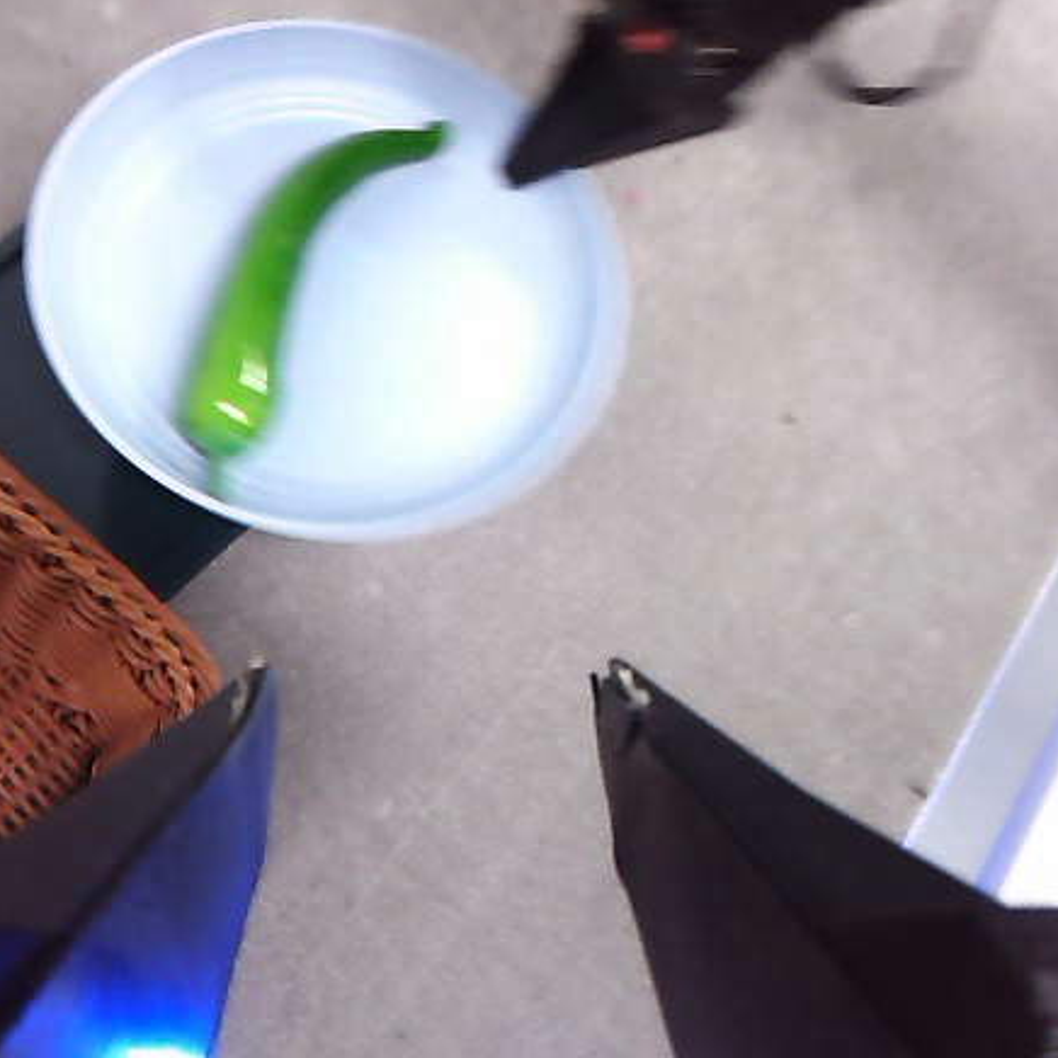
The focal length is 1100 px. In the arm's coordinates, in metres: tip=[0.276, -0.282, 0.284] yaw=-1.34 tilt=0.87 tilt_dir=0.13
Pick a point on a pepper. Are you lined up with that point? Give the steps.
Pepper: pixel (231, 391)
Going straight down, the gripper lands at: (355, 954)
Offset right in the picture ≈ -0.050 m
Offset up in the picture ≈ 0.167 m
Picture right, in the arm's axes = (cos(yaw), sin(yaw)) = (cos(-1.34), sin(-1.34)) = (0.229, -0.973)
Picture up, in the arm's axes = (-sin(yaw), cos(yaw)) = (0.973, 0.229)
Move = offset right · picture right + offset up · picture up = -0.050 · (0.229, -0.973) + 0.167 · (0.973, 0.229) = (0.151, 0.087) m
Goal = tip + move = (0.276, -0.282) + (0.151, 0.087) = (0.427, -0.195) m
Length of the move = √(0.151² + 0.087²) = 0.174 m
Lined up (within 0.02 m)? 0.174 ≥ 0.02, so no
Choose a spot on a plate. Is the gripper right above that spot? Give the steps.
Plate: pixel (457, 319)
Going straight down, the gripper lands at: (355, 954)
Offset right in the picture ≈ 0.033 m
Offset up in the picture ≈ 0.233 m
Picture right, in the arm's axes = (cos(yaw), sin(yaw)) = (cos(-1.34), sin(-1.34)) = (0.229, -0.973)
Picture up, in the arm's axes = (-sin(yaw), cos(yaw)) = (0.973, 0.229)
Move = offset right · picture right + offset up · picture up = 0.033 · (0.229, -0.973) + 0.233 · (0.973, 0.229) = (0.234, 0.021) m
Goal = tip + move = (0.276, -0.282) + (0.234, 0.021) = (0.510, -0.261) m
Length of the move = √(0.234² + 0.021²) = 0.235 m
Lined up (within 0.02 m)? 0.235 ≥ 0.02, so no
